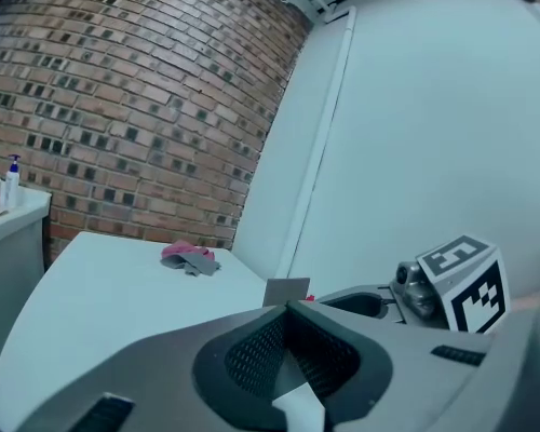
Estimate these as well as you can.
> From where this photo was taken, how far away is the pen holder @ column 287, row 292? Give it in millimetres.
Roughly 211 millimetres.
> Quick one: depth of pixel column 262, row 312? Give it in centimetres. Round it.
Roughly 9 centimetres.
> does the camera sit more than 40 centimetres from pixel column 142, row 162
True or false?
True.
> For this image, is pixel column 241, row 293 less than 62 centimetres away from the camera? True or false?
True.
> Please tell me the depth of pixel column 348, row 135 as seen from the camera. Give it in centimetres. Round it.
Roughly 47 centimetres.
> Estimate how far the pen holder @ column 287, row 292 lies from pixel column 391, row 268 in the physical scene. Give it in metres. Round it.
Roughly 0.27 metres.
